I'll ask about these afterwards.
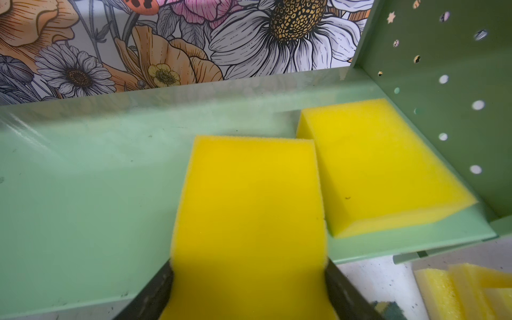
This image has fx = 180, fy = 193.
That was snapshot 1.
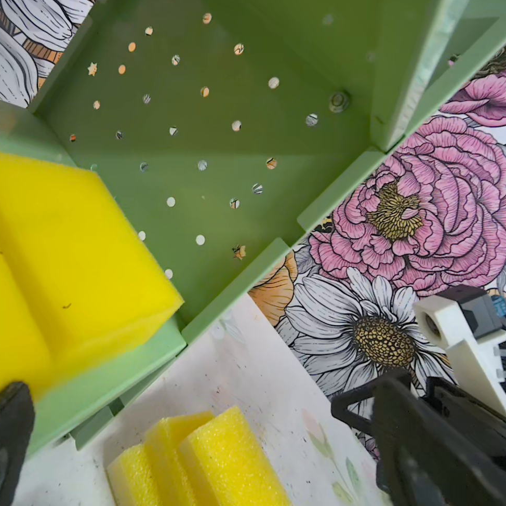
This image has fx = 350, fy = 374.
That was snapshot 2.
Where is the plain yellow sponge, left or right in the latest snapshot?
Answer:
left
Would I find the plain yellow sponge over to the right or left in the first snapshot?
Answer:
right
